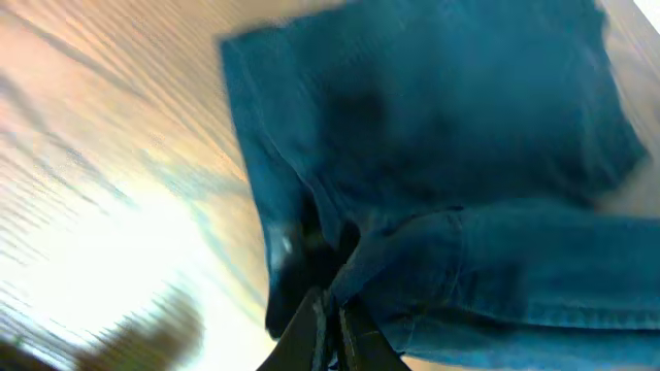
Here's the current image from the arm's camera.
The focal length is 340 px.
### camera to the point at x=411, y=53 distance pls
In mm, please.
Roughly 347 mm

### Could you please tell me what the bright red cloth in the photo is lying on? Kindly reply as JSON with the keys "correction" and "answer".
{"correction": "The cloth is dark teal blue, not bright red.", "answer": "It is lying on a light brown, wood-like surface."}

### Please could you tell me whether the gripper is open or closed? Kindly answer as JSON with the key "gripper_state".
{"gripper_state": "closed"}

### Which sits closer to the camera, the point at x=207, y=104 or the spot at x=443, y=134, in this frame?
The point at x=207, y=104

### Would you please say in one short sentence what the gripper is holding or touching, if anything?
The gripper is pinching a piece of dark teal fabric.

